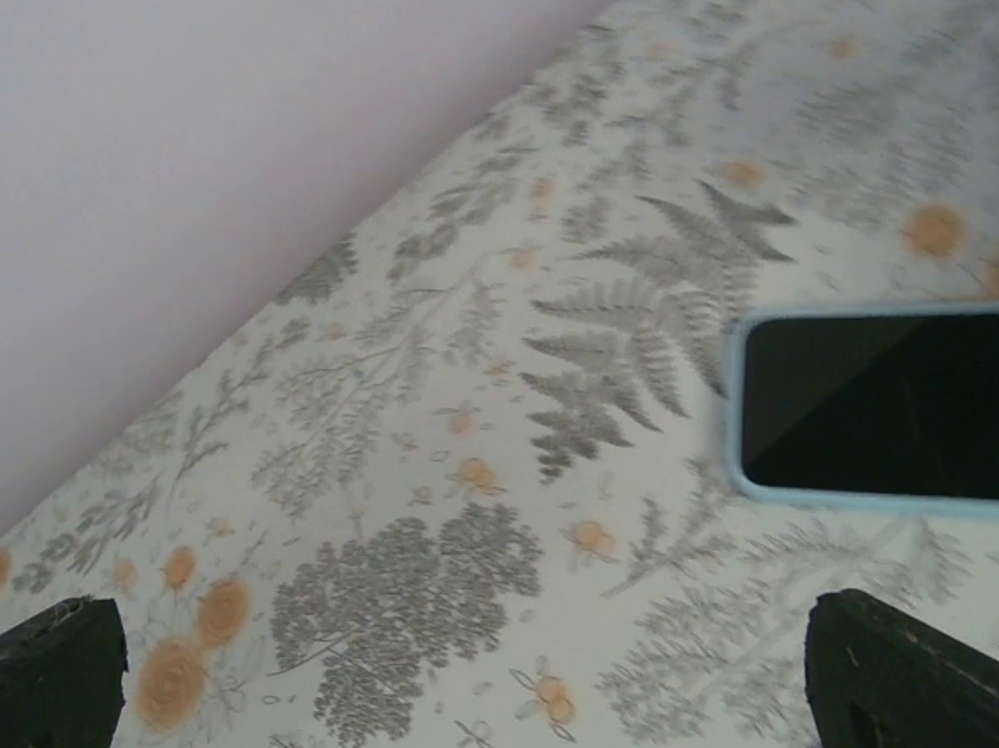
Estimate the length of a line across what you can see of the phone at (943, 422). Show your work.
True size ≈ 7.4 cm
Edges: (942, 510), (946, 306)
Apparent size = √((946 − 942)² + (510 − 306)²) = 204 px
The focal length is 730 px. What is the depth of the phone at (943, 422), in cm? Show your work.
Distance = focal length × true size ÷ apparent size = 730 × 7.4 ÷ 204 = 26.5 cm
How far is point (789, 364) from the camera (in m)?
0.275
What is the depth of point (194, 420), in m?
0.409
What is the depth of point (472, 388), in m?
0.344
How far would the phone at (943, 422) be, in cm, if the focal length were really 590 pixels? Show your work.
Distance = focal length × true size ÷ apparent size = 590 × 7.4 ÷ 204 = 21.4 cm
